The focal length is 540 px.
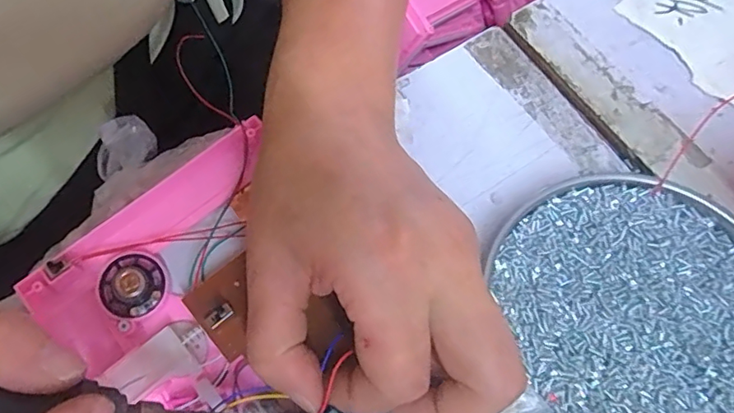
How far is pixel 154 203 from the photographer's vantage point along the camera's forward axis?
0.812 feet

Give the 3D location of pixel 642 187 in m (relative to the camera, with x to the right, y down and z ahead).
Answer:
(0.133, -0.009, 0.283)

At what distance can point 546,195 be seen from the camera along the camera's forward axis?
0.285m

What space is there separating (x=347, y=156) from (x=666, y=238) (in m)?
0.177

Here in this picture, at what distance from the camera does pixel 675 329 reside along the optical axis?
26.9cm

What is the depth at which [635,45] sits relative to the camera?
13.16 inches

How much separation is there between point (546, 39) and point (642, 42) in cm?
5.3

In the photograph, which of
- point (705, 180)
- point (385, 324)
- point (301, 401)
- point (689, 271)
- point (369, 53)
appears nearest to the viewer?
point (385, 324)

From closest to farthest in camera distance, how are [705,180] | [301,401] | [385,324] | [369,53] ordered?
[385,324] < [301,401] < [369,53] < [705,180]

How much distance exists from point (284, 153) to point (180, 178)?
8.1cm

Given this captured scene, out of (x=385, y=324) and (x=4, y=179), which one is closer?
(x=385, y=324)

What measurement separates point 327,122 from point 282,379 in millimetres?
95

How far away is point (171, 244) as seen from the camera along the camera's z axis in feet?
0.798

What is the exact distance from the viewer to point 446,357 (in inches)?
6.90

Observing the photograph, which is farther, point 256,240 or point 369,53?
point 369,53

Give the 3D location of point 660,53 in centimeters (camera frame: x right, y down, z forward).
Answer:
(16.6, -8.8, 33.4)

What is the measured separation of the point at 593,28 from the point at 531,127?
0.236 ft

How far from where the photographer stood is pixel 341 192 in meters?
0.178

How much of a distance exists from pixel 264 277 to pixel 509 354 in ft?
0.278

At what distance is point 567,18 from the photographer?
339 mm

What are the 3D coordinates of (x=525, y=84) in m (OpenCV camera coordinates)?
(0.090, -0.071, 0.330)

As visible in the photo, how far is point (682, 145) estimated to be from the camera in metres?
0.310

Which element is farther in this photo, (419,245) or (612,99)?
(612,99)
